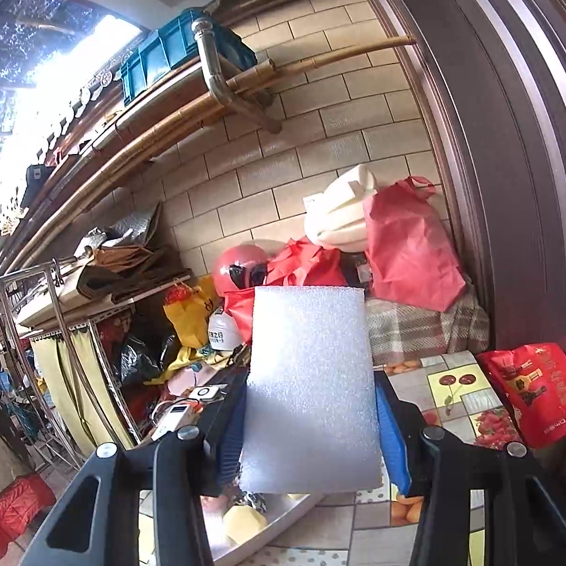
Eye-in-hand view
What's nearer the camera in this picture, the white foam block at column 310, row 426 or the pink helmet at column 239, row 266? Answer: the white foam block
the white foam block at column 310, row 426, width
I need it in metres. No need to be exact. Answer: 0.05 metres
